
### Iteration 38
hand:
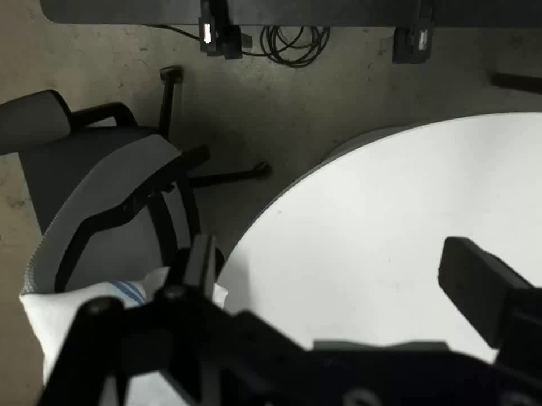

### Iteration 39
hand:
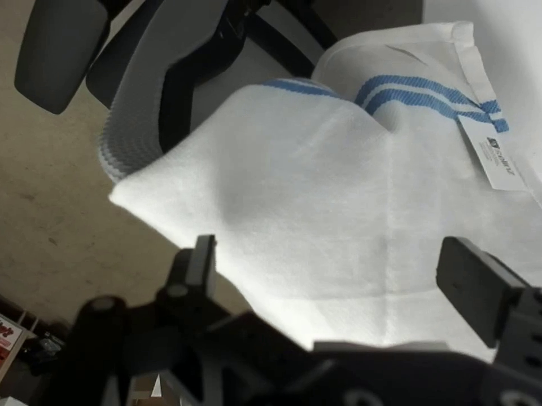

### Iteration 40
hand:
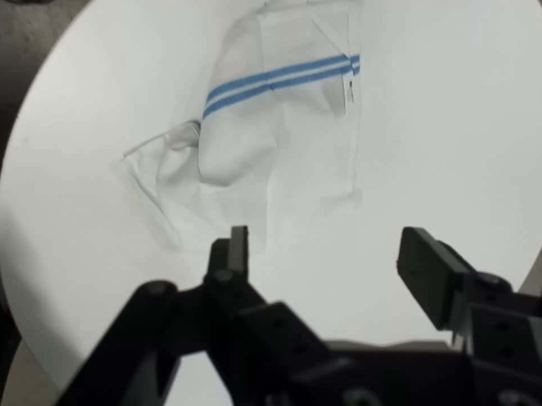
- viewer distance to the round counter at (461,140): 0.61 m.
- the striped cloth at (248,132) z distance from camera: 0.50 m.
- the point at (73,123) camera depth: 0.48 m.
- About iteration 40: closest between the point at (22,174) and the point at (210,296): The point at (210,296).
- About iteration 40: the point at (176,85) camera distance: 0.49 m.
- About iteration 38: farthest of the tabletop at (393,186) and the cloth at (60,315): The tabletop.
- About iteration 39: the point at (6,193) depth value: 1.79 m.
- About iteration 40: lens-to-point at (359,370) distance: 0.08 m.
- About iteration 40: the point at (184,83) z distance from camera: 0.50 m.
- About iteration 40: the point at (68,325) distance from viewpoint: 0.57 m.
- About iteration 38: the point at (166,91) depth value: 1.35 m.
